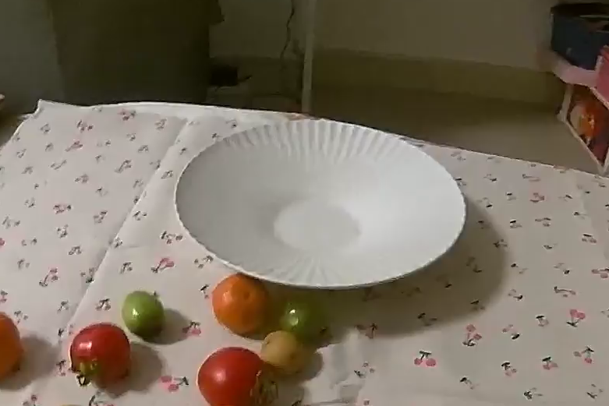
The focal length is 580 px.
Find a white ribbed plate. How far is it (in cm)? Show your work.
Position in the image: (305, 201)
Edges: (175, 203), (464, 203)
Span in pixels = 464 - 175 = 289 px
Real span ≈ 20.9 cm
Distance = focal length × real span / span in pixels = 580 × 20.9 / 289 = 41.9 cm
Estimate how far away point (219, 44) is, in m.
1.341
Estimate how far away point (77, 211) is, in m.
0.454
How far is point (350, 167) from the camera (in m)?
0.479
